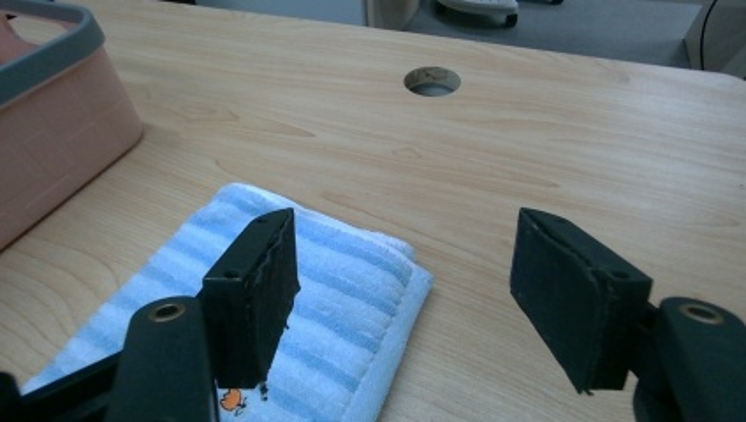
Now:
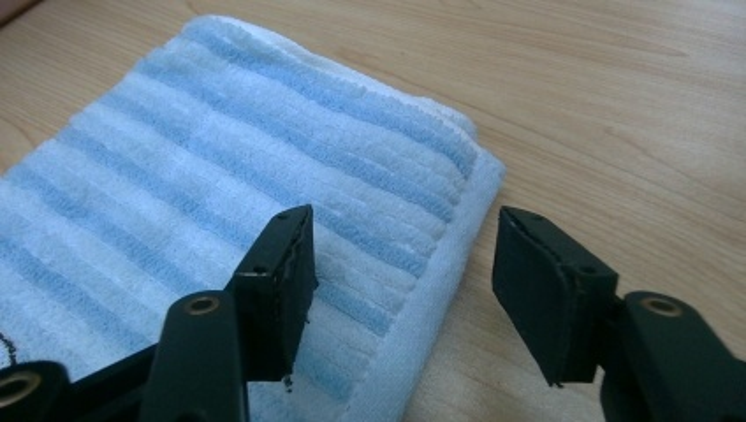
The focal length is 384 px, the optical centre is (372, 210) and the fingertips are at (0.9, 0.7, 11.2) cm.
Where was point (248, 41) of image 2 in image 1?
[264, 203]
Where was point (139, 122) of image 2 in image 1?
[194, 259]
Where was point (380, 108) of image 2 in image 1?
[350, 243]
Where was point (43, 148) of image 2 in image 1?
[132, 280]
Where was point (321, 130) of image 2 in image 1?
[312, 259]
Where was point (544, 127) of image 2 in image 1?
[462, 243]
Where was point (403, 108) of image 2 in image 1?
[364, 242]
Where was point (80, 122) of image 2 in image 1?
[155, 261]
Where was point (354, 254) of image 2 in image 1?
[335, 339]
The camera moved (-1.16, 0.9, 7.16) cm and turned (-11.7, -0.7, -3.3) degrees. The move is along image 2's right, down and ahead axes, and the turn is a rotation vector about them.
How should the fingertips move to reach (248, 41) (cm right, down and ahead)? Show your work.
Same point in image 1: (264, 203)
Lens distortion: small
Corrected for the turn = (264, 203) rotated by (11.7, 0.7, 3.3) degrees = (269, 117)
Parallax in y = 117 − 41 = 76 px
Pixels from centre = 117 − 210 = -93 px
Depth = (focal length × move down − pixels from centre × move ahead) / parallax = (384 × 0.9 − (-93) × 7.16) / 76 = (345.6 − (-665.88)) / 76 = 1011.48 / 76 = 13.3 cm
Right of the camera = (x − centre x) × depth / focal length = (248 − 372) × 13.3 / 384 = -4.3 cm
Down from the camera = (y − centre y) × depth / focal length = (41 − 210) × 13.3 / 384 = -5.9 cm
From the fingertips = (right, down, depth) − fingertips = (-4.3, -5.9, 13.3) − (0.9, 0.7, 11.2) = (-5.2, -6.6, 2.1) cm
If I closed now, would that point be between the fingertips? no
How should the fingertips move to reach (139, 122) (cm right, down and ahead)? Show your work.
Same point in image 1: (194, 259)
Lens distortion: small
Corrected for the turn = (194, 259) rotated by (11.7, 0.7, 3.3) degrees = (200, 170)
Parallax in x = 200 − 139 = 61 px
Pixels from centre = 200 − 372 = -172 px
Depth = (focal length × move right − pixels from centre × move ahead) / parallax = (384 × (-1.16) − (-172) × 7.16) / 61 = (-445.44 − (-1231.52)) / 61 = 786.08 / 61 = 12.9 cm
Right of the camera = (x − centre x) × depth / focal length = (139 − 372) × 12.9 / 384 = -7.8 cm
Down from the camera = (y − centre y) × depth / focal length = (122 − 210) × 12.9 / 384 = -3.0 cm
From the fingertips = (right, down, depth) − fingertips = (-7.8, -3.0, 12.9) − (0.9, 0.7, 11.2) = (-8.7, -3.7, 1.7) cm
If I closed now, would that point be between the fingertips? no
